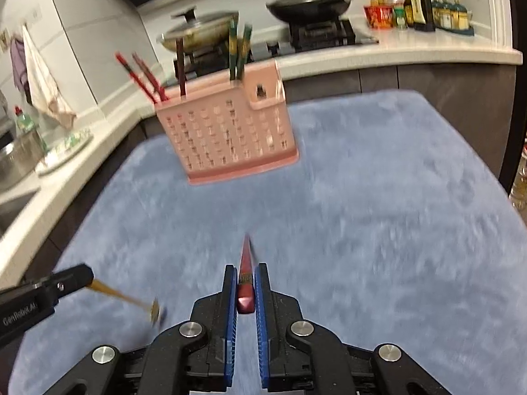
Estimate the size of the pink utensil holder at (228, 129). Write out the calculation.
Real span ~ 17.9 cm
Edge pixels: (170, 140), (287, 109)
Apparent span = sqrt((287 - 170)**2 + (140 - 109)**2) = 121 px
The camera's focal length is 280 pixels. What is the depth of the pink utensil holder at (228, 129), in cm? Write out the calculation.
Distance = focal length * real span / apparent span = 280 * 17.9 / 121 = 41.4 cm
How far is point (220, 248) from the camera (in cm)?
33.8
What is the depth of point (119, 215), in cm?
46.1
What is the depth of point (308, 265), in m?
0.284
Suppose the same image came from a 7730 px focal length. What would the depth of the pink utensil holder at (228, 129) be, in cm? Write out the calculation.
Distance = focal length * real span / apparent span = 7730 * 17.9 / 121 = 1143.5 cm
